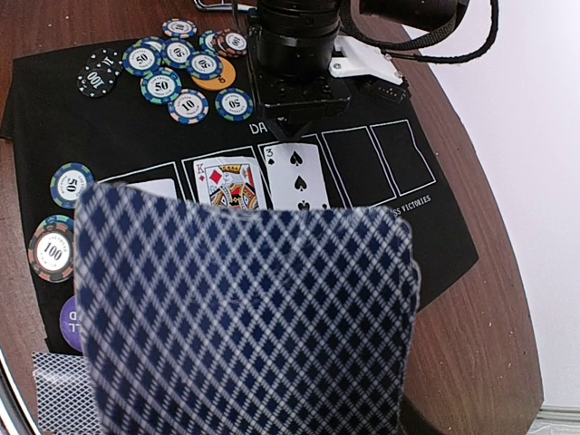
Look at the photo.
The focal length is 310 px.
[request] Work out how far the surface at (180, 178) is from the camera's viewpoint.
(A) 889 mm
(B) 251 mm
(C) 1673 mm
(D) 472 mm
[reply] B
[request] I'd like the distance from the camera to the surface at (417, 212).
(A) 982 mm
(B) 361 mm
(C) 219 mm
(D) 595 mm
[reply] B
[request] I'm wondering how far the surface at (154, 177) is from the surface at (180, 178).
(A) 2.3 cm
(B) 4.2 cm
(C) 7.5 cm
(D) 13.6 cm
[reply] A
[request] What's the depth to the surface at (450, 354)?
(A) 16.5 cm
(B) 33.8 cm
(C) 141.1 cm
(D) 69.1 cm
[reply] B
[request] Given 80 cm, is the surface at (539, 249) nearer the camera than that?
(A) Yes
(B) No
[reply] A
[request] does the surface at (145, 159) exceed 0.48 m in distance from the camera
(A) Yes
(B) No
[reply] B
